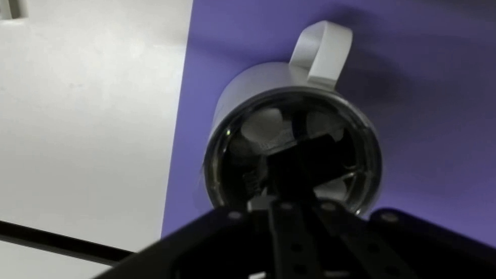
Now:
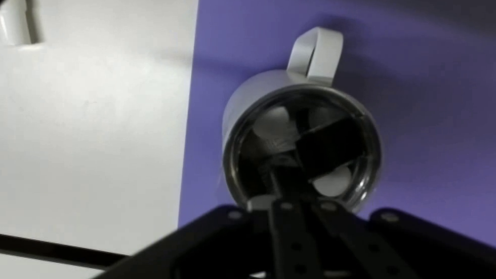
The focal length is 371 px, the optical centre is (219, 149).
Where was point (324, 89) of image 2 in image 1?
[325, 94]
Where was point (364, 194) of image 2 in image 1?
[359, 210]
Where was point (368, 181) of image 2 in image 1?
[365, 197]
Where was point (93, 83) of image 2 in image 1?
[79, 65]
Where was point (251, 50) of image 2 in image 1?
[251, 40]
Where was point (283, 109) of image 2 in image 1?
[276, 111]
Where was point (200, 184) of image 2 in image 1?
[189, 179]
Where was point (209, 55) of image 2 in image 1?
[205, 42]
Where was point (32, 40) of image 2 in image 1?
[13, 14]
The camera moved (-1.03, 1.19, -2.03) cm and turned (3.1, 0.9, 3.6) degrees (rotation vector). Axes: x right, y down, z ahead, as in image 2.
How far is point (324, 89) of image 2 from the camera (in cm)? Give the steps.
Match in image 1: (325, 94)
Lens distortion: small
With the camera's turn undone = (325, 94) rotated by (-3.1, -0.9, -3.6) degrees = (315, 108)
Disparity in y = 108 - 89 = 19 px
Pixels from centre = 108 - 149 = -41 px
Depth = (focal length * move down - pixels from centre * move ahead) / disparity = (371 * 1.19 - (-41) * (-2.03)) / 19 = (441.49 - 83.23) / 19 = 358.26 / 19 = 18.9 cm
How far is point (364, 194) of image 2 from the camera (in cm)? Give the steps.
Match in image 1: (359, 210)
Lens distortion: small
With the camera's turn undone = (359, 210) rotated by (-3.1, -0.9, -3.6) degrees = (358, 222)
Disparity in y = 222 - 194 = 28 px
Pixels from centre = 222 - 149 = 73 px
Depth = (focal length * move down - pixels from centre * move ahead) / disparity = (371 * 1.19 - 73 * (-2.03)) / 28 = (441.49 - (-148.19)) / 28 = 589.68 / 28 = 21.1 cm
